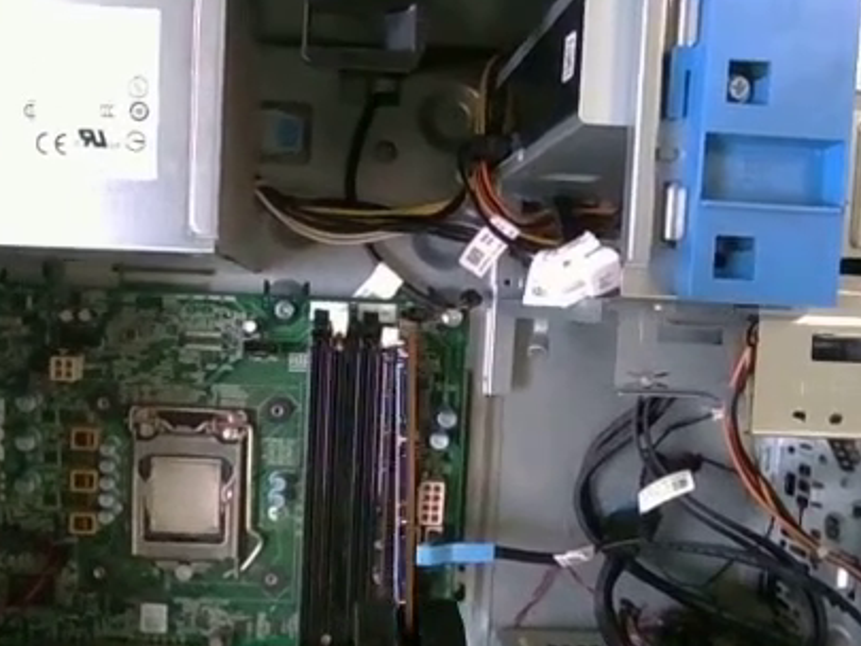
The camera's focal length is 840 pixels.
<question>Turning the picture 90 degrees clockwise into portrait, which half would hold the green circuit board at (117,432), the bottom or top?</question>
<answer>top</answer>
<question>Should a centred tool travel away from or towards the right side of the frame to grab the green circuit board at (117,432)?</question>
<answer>away from</answer>
